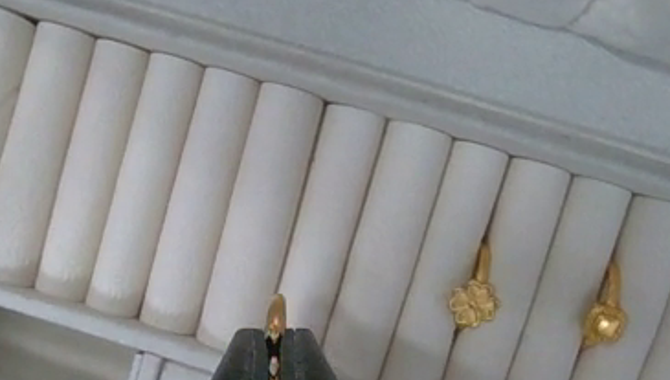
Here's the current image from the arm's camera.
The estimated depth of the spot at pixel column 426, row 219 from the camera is 17 cm.
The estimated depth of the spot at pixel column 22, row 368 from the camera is 20 cm.
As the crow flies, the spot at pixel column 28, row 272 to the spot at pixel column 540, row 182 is 11 cm.
